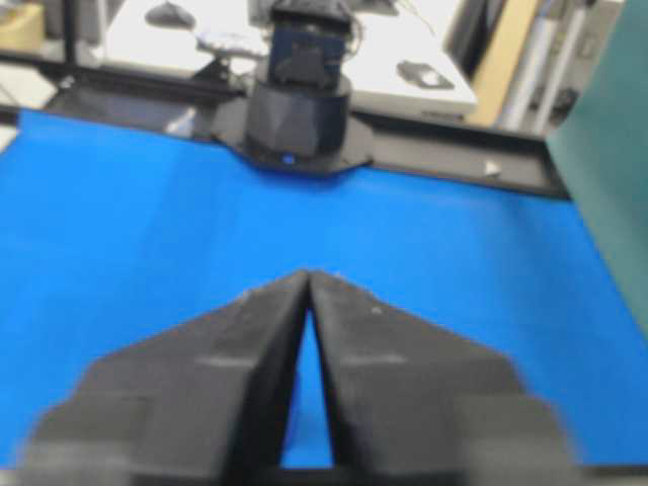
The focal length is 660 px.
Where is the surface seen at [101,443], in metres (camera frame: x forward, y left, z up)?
(0.068, 0.023, -0.020)

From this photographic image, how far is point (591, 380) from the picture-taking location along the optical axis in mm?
571

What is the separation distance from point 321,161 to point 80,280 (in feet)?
1.047

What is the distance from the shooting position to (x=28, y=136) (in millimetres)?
722

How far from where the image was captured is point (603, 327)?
0.633 m

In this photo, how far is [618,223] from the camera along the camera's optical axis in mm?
723

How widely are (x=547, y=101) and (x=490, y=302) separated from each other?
5.614 feet

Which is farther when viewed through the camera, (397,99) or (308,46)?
(397,99)

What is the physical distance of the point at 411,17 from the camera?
1529mm

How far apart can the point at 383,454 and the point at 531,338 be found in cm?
55.9

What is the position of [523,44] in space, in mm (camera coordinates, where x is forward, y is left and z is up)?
(2256, -702, 712)

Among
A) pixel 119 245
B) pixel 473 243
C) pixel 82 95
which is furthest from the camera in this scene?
pixel 82 95

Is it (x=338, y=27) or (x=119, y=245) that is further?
(x=338, y=27)

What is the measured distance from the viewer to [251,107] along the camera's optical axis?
2.555 ft

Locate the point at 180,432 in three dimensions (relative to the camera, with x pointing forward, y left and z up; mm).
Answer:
(77, 16, -21)

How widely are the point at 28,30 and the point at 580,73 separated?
2.151 metres

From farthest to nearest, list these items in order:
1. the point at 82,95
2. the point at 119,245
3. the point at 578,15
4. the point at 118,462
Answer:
the point at 578,15 > the point at 82,95 > the point at 119,245 > the point at 118,462

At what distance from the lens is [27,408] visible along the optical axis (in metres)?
0.444

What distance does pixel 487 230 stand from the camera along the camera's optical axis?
73.1 cm

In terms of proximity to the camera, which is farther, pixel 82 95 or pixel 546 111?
pixel 546 111

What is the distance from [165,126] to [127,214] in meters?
0.215

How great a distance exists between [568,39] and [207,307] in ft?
6.178

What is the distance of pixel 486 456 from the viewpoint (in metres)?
0.075
